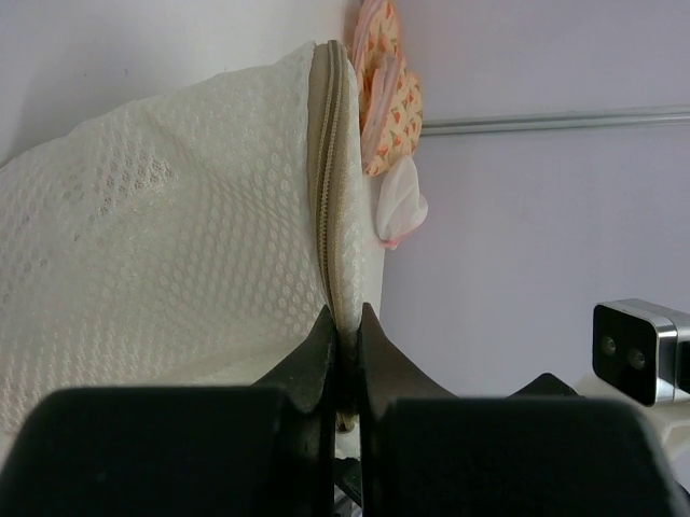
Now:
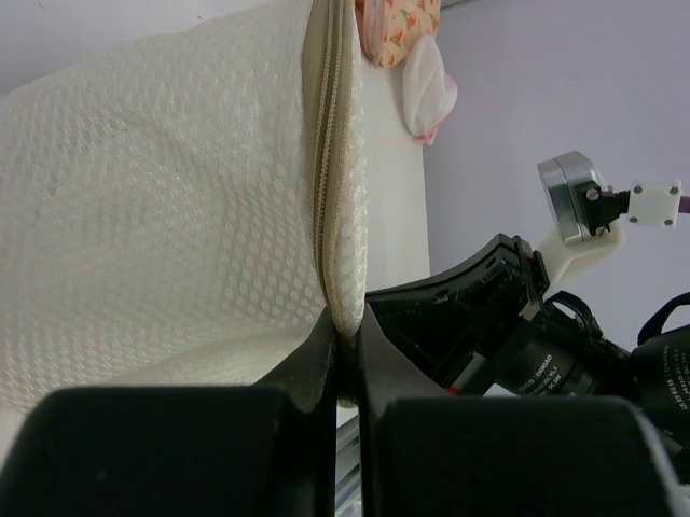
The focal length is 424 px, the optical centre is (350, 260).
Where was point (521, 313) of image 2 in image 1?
hidden
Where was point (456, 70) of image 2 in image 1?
[423, 189]
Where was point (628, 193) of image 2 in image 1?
moved
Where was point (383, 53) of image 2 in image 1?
[372, 164]
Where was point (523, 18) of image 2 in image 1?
[485, 160]
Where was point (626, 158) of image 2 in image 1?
[561, 295]
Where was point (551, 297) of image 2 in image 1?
hidden
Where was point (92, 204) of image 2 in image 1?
[151, 263]
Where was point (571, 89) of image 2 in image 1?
[520, 227]
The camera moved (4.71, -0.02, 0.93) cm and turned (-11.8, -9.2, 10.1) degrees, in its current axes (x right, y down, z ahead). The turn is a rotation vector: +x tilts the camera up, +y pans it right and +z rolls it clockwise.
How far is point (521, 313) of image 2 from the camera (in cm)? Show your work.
Match in image 1: hidden, so can't triangulate
Depth ≈ 21.4 cm
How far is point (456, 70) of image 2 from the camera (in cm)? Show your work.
Match in image 1: (423, 189)
Lens distortion: small
Corrected for the turn = (423, 189) rotated by (11.8, 9.2, -10.1) degrees = (479, 70)
Disparity in x = 479 - 456 = 23 px
Pixels from centre = 479 - 350 = 129 px
Depth = (focal length * move right - pixels from centre * move ahead) / disparity = (424 * 4.71 - 129 * 0.93) / 23 = (1997.04 - 119.97) / 23 = 1877.07 / 23 = 81.6 cm
